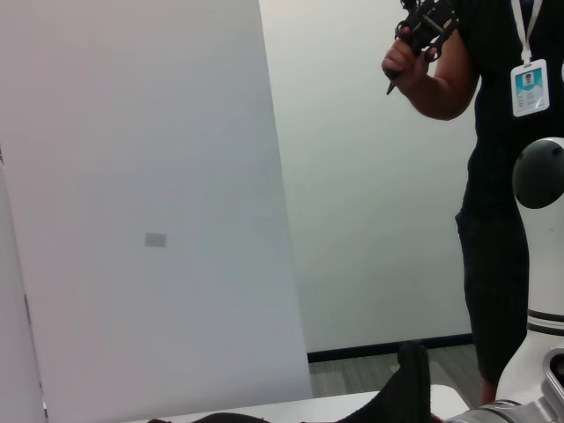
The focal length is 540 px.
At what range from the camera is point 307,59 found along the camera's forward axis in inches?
99.78

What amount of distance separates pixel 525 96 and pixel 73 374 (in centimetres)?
102.2

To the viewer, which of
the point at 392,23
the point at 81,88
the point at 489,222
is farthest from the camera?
the point at 392,23

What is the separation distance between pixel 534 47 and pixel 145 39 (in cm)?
79.7

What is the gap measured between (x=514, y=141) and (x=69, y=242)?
0.930m

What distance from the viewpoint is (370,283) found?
276.6cm

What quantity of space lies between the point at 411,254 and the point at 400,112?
28.16 inches

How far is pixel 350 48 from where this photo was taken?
253.5cm

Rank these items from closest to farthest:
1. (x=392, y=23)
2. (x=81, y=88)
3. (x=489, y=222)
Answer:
(x=81, y=88) → (x=489, y=222) → (x=392, y=23)

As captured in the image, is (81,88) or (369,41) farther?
(369,41)

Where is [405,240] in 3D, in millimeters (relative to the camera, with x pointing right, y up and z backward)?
(654, -133, -2716)

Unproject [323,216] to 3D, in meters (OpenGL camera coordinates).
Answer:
(0.237, -0.012, -2.661)

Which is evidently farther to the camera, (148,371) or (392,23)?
(392,23)

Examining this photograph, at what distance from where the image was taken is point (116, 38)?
0.792 m

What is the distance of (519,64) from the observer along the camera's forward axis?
45.16 inches

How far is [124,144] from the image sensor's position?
807mm

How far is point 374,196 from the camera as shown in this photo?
104.54 inches

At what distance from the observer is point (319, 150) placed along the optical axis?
2.599m

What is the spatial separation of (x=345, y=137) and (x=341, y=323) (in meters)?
0.974

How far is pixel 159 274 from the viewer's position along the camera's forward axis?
0.829 meters

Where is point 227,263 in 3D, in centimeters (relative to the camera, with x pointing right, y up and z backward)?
(-7.5, -7.8, -83.4)

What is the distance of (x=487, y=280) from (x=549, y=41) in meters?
0.540

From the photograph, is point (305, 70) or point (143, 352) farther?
point (305, 70)
